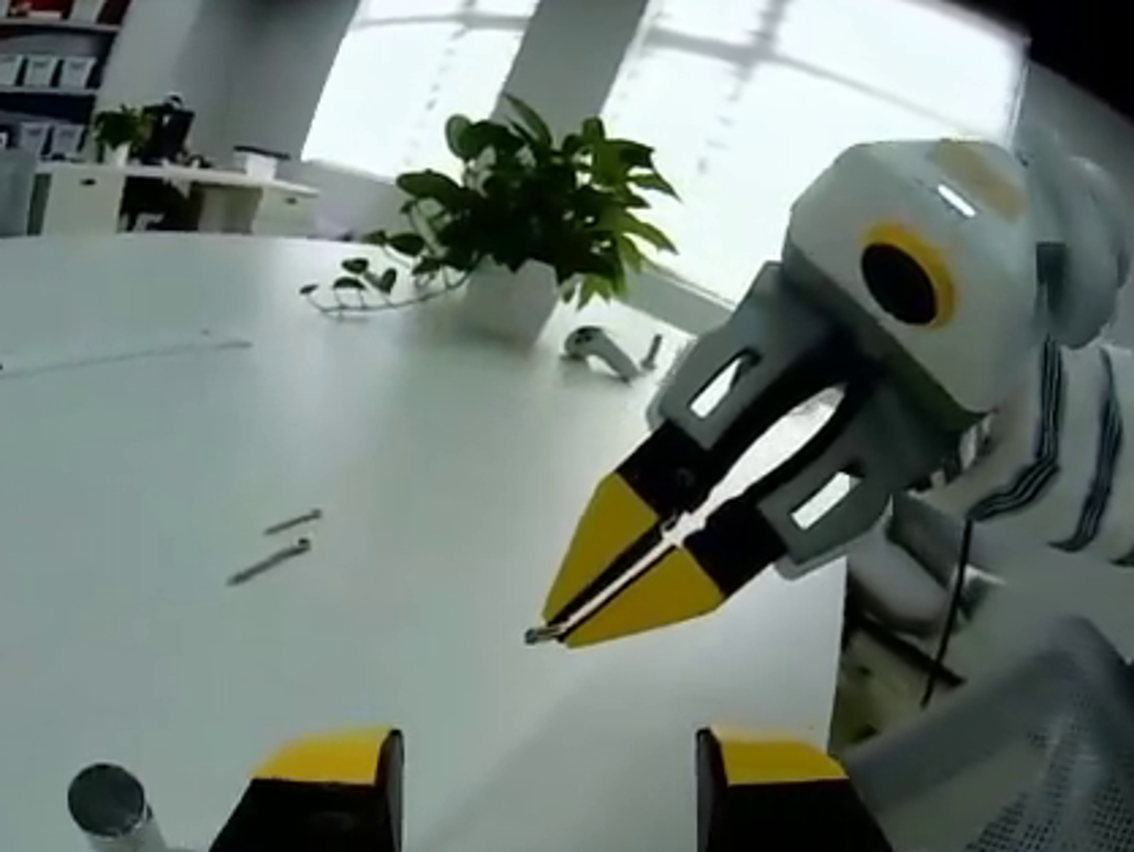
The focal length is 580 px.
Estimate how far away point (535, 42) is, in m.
2.346
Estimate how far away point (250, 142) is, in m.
3.698
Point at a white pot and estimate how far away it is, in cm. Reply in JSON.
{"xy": [511, 307], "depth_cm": 78.6}
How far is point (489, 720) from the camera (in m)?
0.228
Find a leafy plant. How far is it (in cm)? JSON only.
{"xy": [535, 199], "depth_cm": 71.5}
